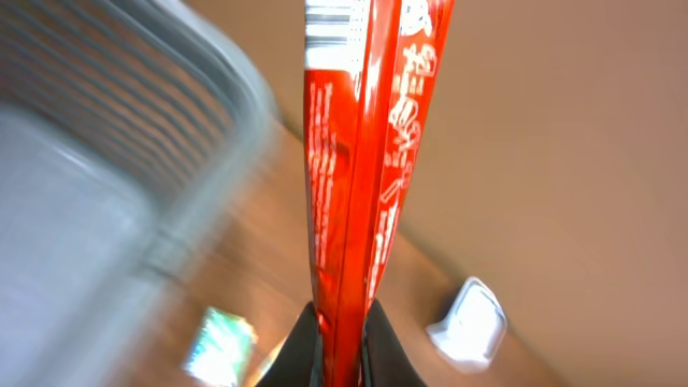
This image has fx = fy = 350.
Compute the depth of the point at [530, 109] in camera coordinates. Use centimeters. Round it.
The point at [530, 109] lies at roughly 44 cm from the camera.
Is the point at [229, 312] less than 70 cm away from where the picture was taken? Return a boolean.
true
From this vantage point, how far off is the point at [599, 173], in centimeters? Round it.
The distance from the camera to the point at [599, 173] is 46 cm.
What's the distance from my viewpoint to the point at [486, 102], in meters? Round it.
From the lens, the point at [486, 102] is about 0.45 m away.
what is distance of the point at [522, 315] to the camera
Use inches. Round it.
The point at [522, 315] lies at roughly 29 in from the camera.
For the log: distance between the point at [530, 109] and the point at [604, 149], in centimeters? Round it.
The distance from the point at [530, 109] to the point at [604, 149] is 11 cm.
